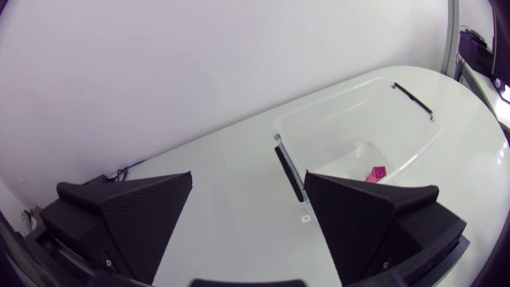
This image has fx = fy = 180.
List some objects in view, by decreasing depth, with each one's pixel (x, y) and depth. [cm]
1. black cable: [122, 174], 58.3 cm
2. clear plastic bin: [367, 125], 37.2 cm
3. pink object: [379, 172], 31.0 cm

